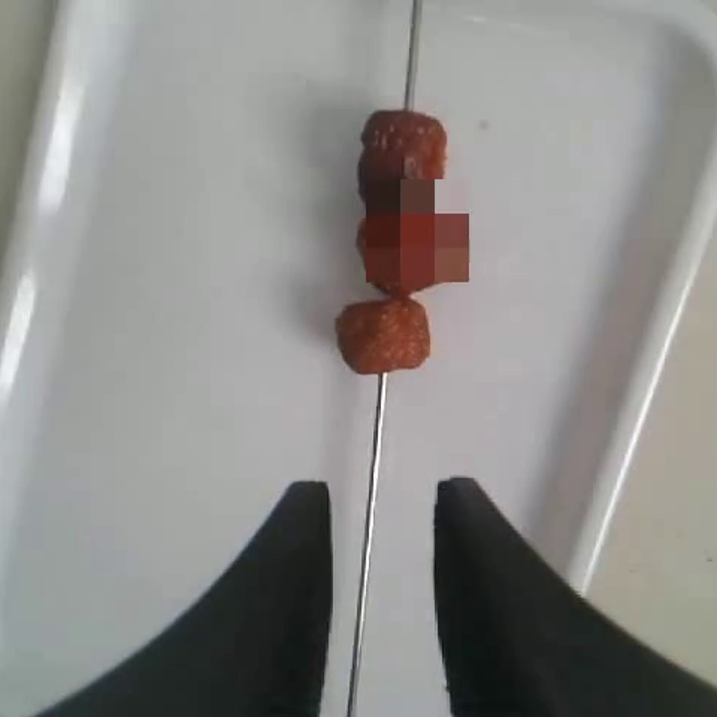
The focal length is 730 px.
Say the white tray at (166,381) is blown leftward. Does it drift toward the edge or the middle of the image? Format: JSON
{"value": "the edge"}
With the gripper at the image centre, which of its sides is less likely to bump the white tray at (166,381), right or left? Format: JSON
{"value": "right"}
